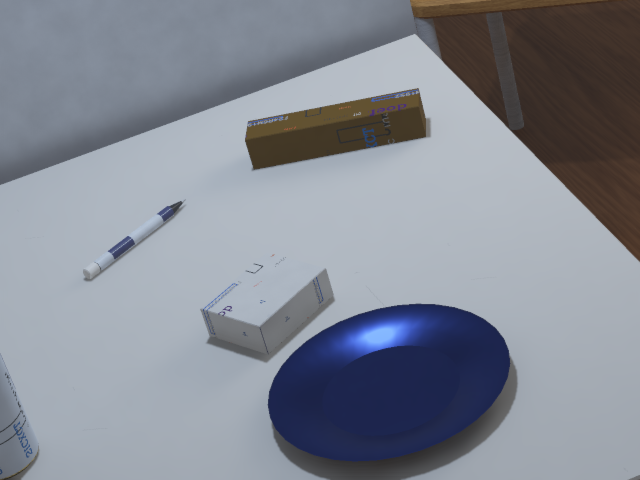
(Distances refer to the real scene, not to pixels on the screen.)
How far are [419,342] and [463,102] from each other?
0.44m

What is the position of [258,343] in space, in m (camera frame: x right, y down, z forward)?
(-0.056, 0.094, 1.500)

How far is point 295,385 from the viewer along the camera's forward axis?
4.697 feet

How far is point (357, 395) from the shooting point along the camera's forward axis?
1.41 metres

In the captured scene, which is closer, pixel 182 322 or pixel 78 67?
pixel 182 322

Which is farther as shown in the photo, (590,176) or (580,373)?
(590,176)

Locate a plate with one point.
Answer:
[388,382]

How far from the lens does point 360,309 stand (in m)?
1.53

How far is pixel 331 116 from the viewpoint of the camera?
177.4cm

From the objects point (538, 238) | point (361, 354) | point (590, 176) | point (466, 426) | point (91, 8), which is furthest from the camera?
point (590, 176)

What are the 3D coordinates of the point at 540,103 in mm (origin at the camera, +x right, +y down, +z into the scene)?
(418, -259, 3128)

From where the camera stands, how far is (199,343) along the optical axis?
1.54 m

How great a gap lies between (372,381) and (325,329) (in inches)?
3.30

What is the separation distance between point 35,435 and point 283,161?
18.47 inches

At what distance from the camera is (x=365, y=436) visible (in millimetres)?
1362

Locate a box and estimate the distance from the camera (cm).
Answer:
[267,302], 151.3 cm

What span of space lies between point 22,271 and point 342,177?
35.1 centimetres

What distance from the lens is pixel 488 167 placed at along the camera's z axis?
5.522 feet

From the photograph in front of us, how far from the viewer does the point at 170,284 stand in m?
1.64
